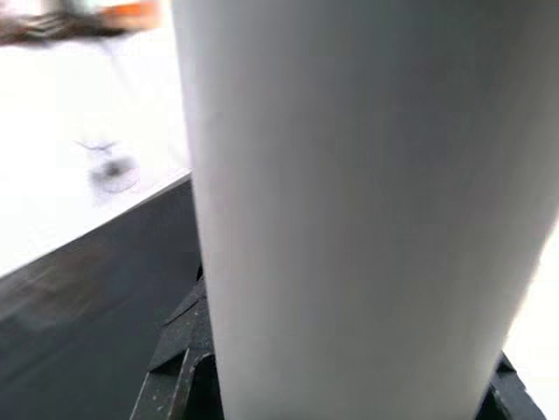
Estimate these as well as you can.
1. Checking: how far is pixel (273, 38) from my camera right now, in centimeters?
3.8
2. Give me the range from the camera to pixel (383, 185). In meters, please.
0.041
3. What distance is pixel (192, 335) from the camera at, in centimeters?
6.8
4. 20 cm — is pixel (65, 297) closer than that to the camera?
no
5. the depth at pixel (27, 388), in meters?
0.268
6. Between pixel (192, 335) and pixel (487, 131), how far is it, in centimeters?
5.9
